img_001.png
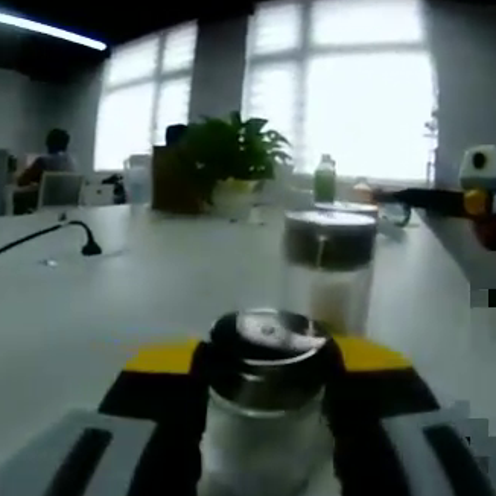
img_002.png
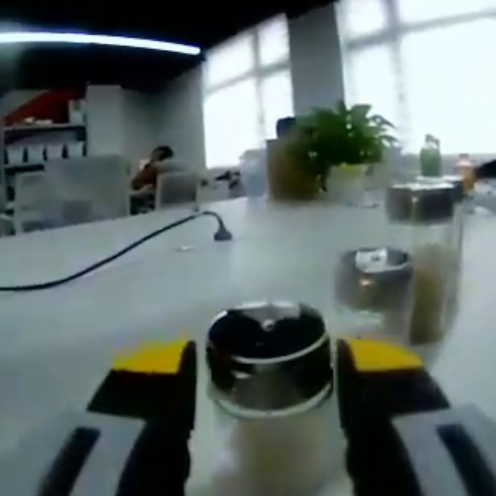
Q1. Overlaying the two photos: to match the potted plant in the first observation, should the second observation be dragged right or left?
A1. left

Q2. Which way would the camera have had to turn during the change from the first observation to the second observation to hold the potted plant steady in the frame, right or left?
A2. right

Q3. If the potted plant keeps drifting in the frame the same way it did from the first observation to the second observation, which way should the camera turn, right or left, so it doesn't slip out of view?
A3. right

